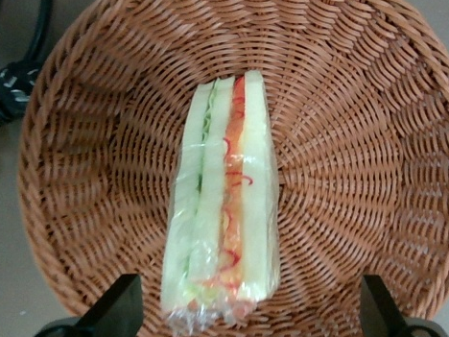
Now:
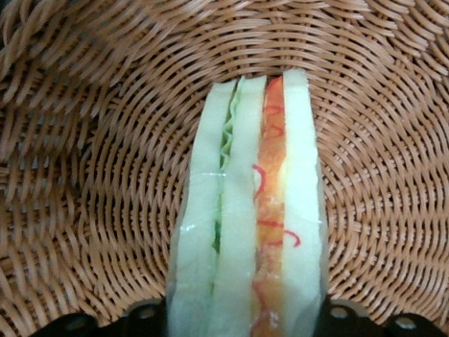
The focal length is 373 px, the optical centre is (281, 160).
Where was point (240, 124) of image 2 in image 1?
[215, 112]
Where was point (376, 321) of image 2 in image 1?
[332, 251]
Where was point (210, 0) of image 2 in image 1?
[193, 24]
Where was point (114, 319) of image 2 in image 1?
[142, 261]
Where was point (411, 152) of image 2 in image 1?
[347, 123]
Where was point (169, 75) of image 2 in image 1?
[168, 80]
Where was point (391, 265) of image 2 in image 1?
[340, 208]
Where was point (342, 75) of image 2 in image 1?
[292, 71]
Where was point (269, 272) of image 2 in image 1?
[232, 200]
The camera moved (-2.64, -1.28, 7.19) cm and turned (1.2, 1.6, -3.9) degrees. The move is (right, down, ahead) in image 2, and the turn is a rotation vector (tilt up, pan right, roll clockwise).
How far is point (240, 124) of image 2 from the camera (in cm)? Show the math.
Same point in image 1: (215, 112)
Lens distortion: small
With the camera's turn undone = (215, 112) rotated by (-1.2, -1.6, 3.9) degrees = (208, 115)
Parallax in x = 208 − 240 = -32 px
Pixels from centre = 208 − 281 = -73 px
Depth = (focal length × move right − pixels from centre × move ahead) / parallax = (373 × (-2.64) − (-73) × 7.19) / (-32) = (-984.72 − (-524.87)) / (-32) = -459.85 / (-32) = 14.4 cm
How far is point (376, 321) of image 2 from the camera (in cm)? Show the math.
Same point in image 1: (332, 251)
Lens distortion: small
With the camera's turn undone = (332, 251) rotated by (-1.2, -1.6, 3.9) degrees = (315, 262)
Parallax in x = 315 − 376 = -61 px
Pixels from centre = 315 − 281 = 34 px
Depth = (focal length × move right − pixels from centre × move ahead) / parallax = (373 × (-2.64) − 34 × 7.19) / (-61) = (-984.72 − 244.46) / (-61) = -1229.18 / (-61) = 20.2 cm
